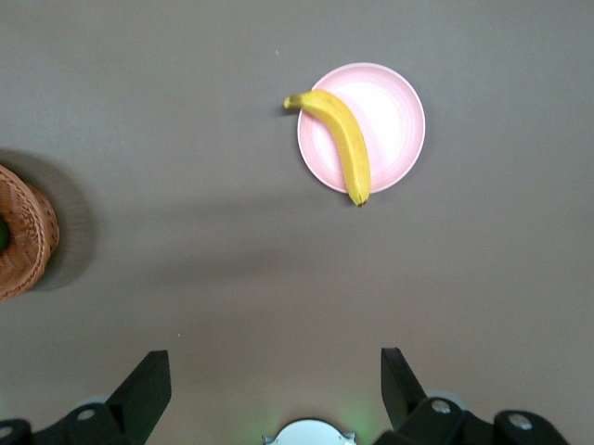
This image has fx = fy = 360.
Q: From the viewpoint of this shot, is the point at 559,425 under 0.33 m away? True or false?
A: False
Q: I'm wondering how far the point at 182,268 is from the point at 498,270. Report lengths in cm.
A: About 56.1 cm
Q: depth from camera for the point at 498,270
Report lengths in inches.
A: About 24.6 in
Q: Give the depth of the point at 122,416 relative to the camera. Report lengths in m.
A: About 0.112 m
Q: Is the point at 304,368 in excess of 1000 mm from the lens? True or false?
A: False
